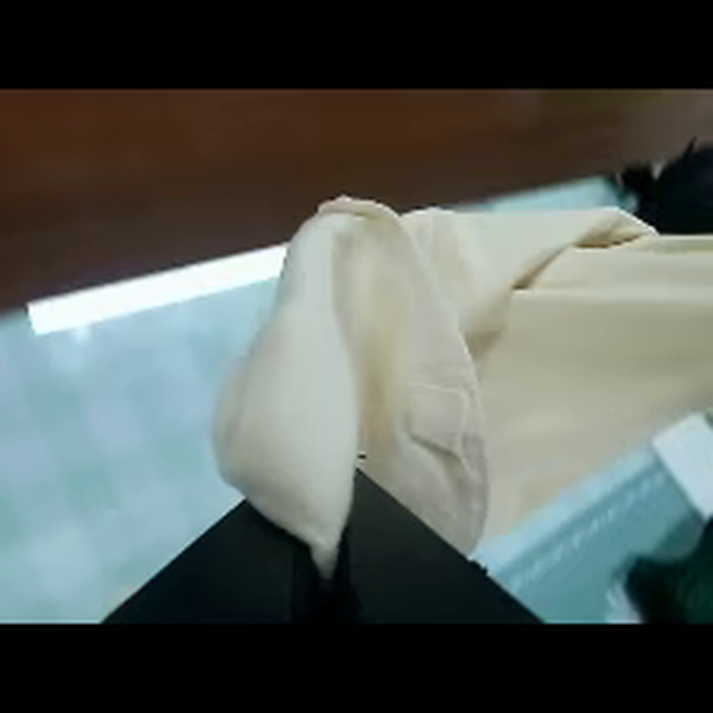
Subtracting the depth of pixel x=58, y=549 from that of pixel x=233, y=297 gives 16 centimeters.
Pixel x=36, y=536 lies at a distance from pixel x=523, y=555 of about 43 centimeters.
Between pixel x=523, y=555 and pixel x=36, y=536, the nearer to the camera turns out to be pixel x=36, y=536.
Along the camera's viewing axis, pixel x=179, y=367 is 66 centimeters out.
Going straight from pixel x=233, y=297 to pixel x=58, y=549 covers 27 centimeters.
